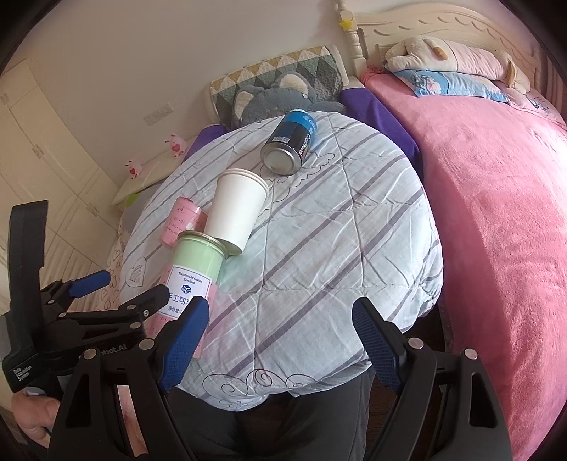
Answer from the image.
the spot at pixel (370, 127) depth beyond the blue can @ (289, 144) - 5.7 cm
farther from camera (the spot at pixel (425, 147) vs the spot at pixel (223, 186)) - the spot at pixel (425, 147)
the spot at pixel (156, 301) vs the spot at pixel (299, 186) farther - the spot at pixel (299, 186)
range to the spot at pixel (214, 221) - 24.8 cm
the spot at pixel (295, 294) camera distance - 21.4 cm
